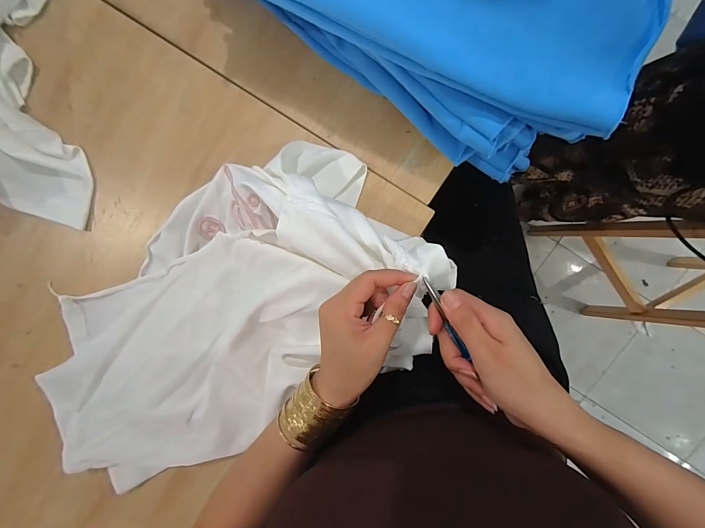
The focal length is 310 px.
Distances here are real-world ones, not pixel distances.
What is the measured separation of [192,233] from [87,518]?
1.548 feet

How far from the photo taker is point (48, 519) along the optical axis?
483 mm

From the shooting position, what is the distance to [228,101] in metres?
0.402

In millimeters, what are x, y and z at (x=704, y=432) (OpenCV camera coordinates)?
(1214, 580, 1080)

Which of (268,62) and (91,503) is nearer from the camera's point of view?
(268,62)

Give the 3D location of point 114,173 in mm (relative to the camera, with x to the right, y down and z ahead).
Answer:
(-323, -123, 425)

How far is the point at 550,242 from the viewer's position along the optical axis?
43.34 inches

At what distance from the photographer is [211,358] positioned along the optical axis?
1.352 feet

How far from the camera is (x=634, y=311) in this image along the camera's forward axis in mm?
867

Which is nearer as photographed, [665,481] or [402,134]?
[665,481]

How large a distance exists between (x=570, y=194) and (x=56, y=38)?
3.370 ft

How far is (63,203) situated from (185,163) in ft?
0.618

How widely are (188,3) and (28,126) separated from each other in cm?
25.6

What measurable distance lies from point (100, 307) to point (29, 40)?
37.0 cm

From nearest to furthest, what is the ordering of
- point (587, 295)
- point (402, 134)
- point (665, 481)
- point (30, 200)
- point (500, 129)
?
point (665, 481) → point (500, 129) → point (402, 134) → point (30, 200) → point (587, 295)

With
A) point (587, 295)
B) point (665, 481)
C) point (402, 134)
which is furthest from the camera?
point (587, 295)

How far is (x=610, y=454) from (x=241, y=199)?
0.375m

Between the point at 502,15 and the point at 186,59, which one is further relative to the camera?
the point at 186,59

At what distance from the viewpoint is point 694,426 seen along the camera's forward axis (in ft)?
3.531

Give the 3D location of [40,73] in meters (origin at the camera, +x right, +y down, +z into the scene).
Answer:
(-0.417, -0.255, 0.418)

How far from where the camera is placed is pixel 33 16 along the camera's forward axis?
0.411 m

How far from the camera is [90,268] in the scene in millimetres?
440

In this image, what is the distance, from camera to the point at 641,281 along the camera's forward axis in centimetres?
107.4
